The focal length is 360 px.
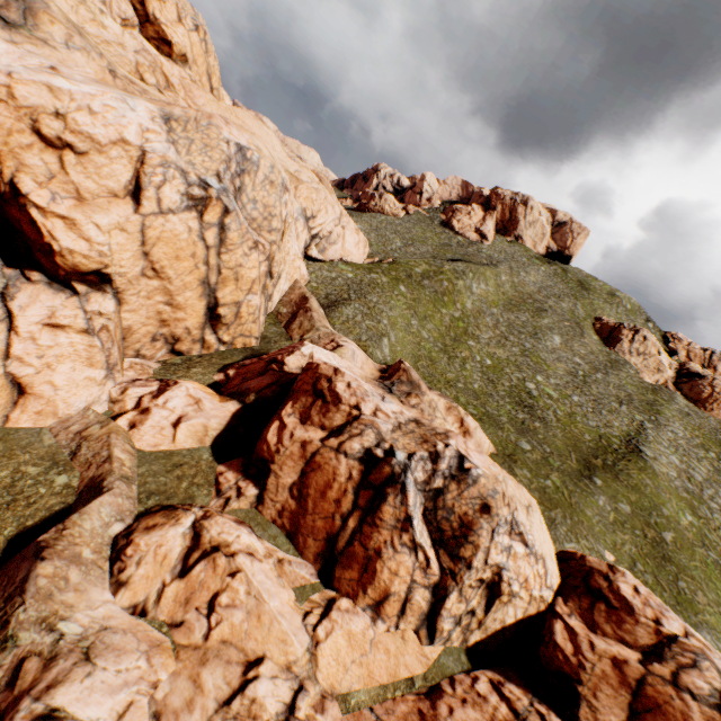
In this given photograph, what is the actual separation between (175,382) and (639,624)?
26.9 metres

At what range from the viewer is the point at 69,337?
61.5 feet

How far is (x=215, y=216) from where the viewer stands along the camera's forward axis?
2259 centimetres

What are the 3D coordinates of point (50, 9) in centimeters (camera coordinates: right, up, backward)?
(-1909, 2158, -2217)

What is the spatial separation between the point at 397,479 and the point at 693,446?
157ft

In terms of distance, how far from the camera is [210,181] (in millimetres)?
22031

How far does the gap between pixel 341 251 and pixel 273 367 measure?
98.4ft

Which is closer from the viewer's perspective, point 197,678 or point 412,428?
point 197,678

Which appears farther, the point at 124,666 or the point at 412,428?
the point at 412,428

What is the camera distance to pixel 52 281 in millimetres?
18531

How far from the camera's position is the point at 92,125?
1741 centimetres

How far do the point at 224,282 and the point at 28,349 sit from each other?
11302 millimetres

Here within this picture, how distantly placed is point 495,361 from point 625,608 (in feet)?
108

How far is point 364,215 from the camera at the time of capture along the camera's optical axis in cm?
7744

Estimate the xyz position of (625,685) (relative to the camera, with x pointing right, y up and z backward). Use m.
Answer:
(10.23, -12.54, -13.91)

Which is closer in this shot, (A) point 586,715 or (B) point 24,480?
(A) point 586,715

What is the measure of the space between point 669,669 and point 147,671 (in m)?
19.2

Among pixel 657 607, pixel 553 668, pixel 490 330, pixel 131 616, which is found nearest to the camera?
pixel 131 616

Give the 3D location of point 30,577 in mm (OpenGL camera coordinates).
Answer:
(-10719, -7054, -11727)

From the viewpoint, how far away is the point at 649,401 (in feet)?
166

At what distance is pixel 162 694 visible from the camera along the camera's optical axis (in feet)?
35.9

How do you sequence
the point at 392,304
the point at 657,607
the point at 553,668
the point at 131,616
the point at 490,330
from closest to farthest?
the point at 131,616 < the point at 553,668 < the point at 657,607 < the point at 392,304 < the point at 490,330

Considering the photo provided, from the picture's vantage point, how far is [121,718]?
9867mm
